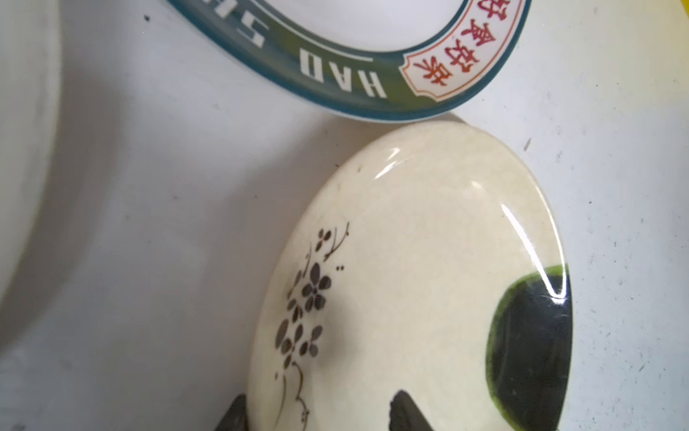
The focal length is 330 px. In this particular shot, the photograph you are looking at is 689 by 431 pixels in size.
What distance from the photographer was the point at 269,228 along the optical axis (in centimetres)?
10.1

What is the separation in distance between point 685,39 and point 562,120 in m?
0.200

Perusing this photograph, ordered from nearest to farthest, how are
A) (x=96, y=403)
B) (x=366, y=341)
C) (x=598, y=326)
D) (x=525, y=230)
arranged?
(x=96, y=403)
(x=366, y=341)
(x=525, y=230)
(x=598, y=326)

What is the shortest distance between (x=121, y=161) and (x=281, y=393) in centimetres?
7.4

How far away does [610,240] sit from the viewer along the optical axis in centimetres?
22.0

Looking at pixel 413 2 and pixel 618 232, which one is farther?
pixel 618 232

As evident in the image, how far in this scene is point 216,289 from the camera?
93mm

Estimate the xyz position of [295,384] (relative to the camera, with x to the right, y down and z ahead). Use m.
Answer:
(-0.015, 0.048, 0.098)

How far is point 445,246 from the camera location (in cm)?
13.2

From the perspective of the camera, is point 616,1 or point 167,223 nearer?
point 167,223

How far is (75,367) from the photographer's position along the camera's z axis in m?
0.075

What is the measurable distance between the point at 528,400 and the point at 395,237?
0.351ft

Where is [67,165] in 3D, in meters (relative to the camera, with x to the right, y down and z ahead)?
(-0.066, -0.011, 0.073)

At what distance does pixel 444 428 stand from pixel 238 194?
0.384 feet

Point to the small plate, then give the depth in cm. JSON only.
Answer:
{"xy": [411, 264], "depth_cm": 12.4}

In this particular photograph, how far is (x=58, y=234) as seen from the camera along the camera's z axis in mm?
72

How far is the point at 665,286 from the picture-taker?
0.872 ft

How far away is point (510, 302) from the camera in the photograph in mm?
154
